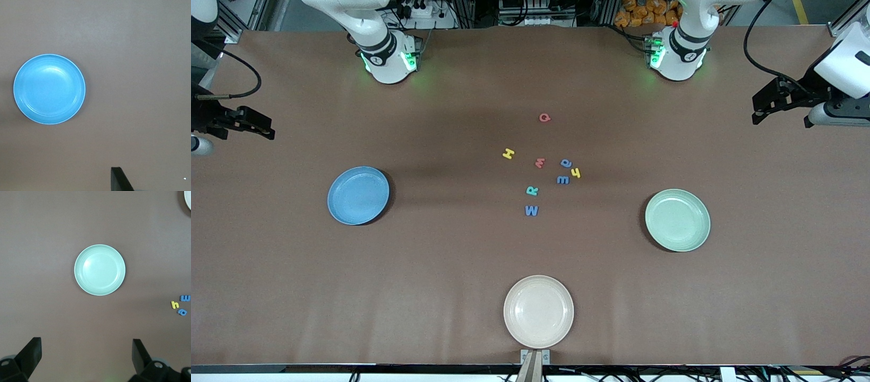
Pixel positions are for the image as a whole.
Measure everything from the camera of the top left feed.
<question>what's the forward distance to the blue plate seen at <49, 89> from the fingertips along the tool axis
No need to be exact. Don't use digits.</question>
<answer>sixteen inches</answer>
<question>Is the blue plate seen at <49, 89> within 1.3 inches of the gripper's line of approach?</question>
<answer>no</answer>
